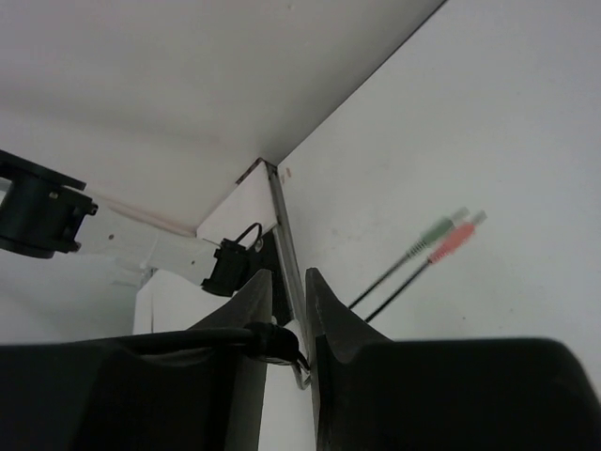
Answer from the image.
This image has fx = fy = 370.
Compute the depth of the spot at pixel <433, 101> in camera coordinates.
536mm
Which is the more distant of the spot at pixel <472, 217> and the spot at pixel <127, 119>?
The spot at pixel <127, 119>
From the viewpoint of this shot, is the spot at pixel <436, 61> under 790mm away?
Yes
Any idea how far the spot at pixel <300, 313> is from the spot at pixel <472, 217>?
295mm
